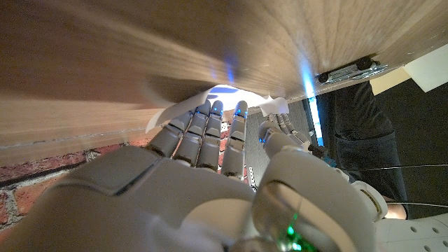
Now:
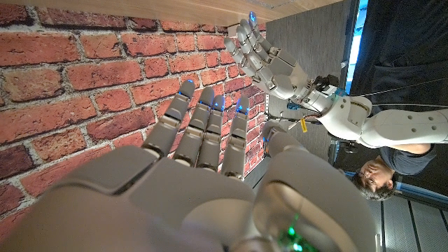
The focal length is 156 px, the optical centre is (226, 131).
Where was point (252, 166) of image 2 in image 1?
out of view
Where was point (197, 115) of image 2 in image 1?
moved
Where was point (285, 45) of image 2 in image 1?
[255, 123]
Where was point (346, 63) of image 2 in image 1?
[313, 132]
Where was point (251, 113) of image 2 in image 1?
hidden
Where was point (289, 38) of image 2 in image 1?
[257, 118]
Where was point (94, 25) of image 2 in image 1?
[40, 171]
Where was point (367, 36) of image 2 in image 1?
[319, 112]
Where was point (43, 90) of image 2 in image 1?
out of view
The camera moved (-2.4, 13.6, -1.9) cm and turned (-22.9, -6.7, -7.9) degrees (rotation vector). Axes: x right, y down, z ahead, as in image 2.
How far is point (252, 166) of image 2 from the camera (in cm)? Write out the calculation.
In image 1: out of view, so can't triangulate
Depth ≈ 116.9 cm
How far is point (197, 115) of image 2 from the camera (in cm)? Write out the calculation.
In image 1: it moved, so can't triangulate
Depth ≈ 12.9 cm
